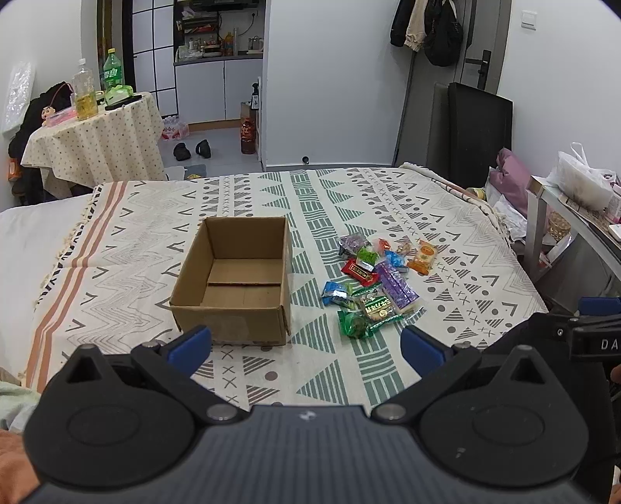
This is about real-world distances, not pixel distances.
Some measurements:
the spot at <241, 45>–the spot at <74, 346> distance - 327.1 centimeters.
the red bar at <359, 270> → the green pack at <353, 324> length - 13.4 centimeters.
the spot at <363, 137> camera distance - 182.4 centimeters.
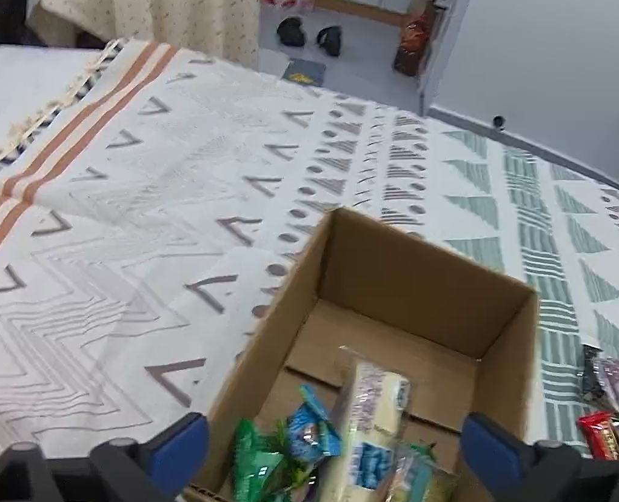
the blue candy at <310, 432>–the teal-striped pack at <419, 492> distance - 7.3 centimeters.
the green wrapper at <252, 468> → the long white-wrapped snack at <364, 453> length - 6.9 centimeters.
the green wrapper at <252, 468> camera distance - 22.6 centimeters.
